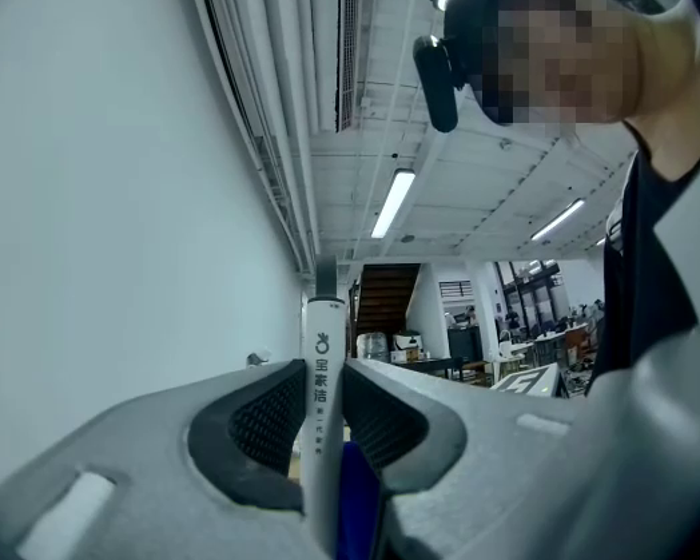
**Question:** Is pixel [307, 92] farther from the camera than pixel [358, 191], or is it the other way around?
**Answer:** Pixel [358, 191]

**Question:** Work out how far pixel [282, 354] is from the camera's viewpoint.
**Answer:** 2.64 m

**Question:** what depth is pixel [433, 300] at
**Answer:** 3.81 m

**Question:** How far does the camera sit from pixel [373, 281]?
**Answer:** 4.39 m

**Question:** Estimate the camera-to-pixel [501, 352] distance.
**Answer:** 2.81 m

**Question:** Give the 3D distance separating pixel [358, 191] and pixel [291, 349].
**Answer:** 2.71 m

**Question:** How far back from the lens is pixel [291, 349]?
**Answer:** 3.30 m

